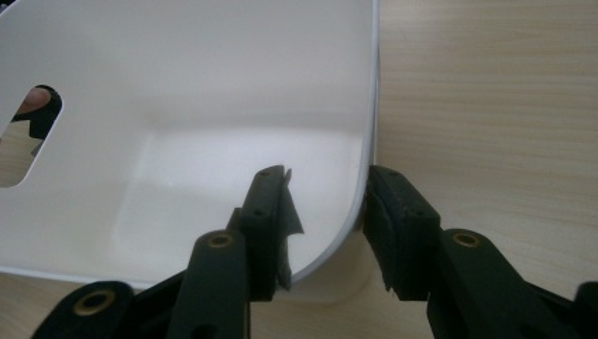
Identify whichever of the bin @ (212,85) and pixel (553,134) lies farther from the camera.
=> the bin @ (212,85)
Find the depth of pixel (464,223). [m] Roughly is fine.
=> 0.21 m
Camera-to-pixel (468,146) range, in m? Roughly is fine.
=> 0.24 m
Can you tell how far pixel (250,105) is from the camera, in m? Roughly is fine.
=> 0.29 m
